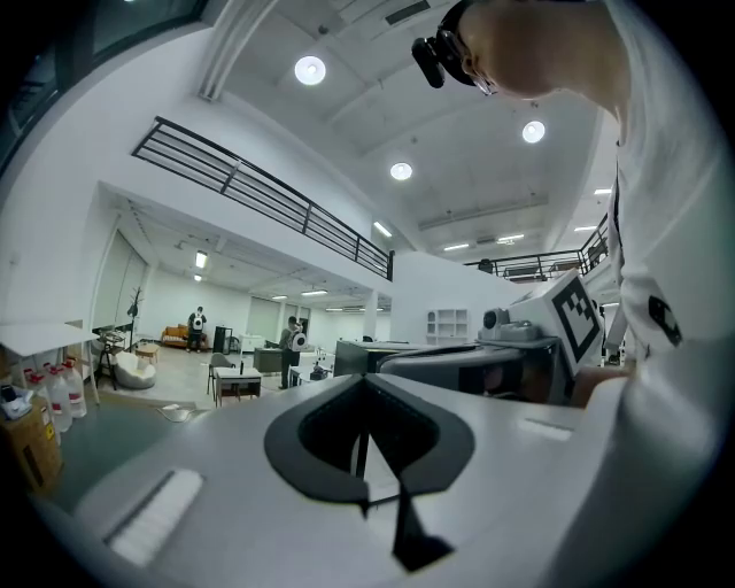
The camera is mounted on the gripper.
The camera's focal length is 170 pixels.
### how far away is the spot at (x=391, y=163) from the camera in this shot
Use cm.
434.7 centimeters

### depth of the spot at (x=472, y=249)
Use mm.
7587 millimeters

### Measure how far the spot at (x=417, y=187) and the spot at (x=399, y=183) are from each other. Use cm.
64.0 centimeters

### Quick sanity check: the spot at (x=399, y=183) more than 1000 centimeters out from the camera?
No

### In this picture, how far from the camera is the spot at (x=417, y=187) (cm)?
507.6 centimeters

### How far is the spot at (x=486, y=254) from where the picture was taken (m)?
7.226 meters

